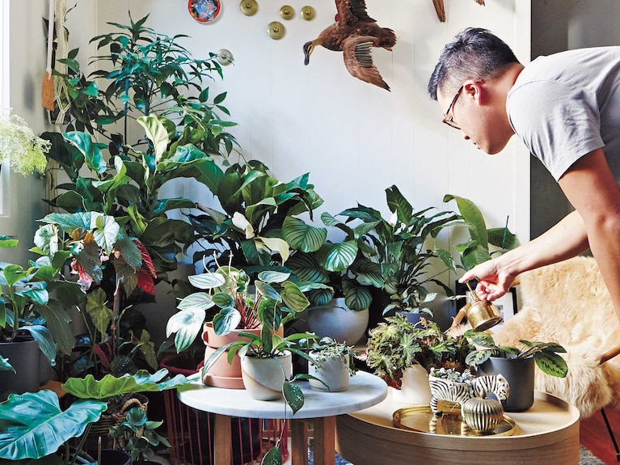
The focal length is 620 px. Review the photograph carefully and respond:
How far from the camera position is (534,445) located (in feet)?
4.49

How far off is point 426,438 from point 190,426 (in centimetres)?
135

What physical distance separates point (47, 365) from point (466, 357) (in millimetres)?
1292

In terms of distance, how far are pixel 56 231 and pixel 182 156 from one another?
637 millimetres

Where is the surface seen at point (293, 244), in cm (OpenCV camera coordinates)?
(-7, 5, 271)

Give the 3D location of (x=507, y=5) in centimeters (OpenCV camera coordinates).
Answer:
(111, -128, 349)

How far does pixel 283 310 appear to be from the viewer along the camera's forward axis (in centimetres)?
168

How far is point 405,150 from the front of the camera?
3.49 metres

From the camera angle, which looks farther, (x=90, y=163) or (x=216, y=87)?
(x=216, y=87)

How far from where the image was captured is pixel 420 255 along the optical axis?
3.14 metres

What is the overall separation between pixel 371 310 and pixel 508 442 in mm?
1819

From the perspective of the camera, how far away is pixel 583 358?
248cm

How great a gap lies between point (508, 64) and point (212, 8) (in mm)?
2309

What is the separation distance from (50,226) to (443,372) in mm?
1214

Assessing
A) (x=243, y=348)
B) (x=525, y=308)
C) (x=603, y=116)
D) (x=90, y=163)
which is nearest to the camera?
(x=603, y=116)

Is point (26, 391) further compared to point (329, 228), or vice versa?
point (329, 228)

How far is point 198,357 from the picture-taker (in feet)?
8.51

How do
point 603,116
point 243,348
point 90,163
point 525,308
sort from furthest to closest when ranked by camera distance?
point 525,308
point 90,163
point 243,348
point 603,116

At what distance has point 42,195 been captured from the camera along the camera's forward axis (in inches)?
101

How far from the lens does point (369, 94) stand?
3466 millimetres

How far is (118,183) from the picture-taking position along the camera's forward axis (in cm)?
211

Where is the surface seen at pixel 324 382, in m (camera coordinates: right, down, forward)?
(0.04, 0.37, 1.51)

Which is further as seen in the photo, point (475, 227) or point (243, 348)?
point (475, 227)
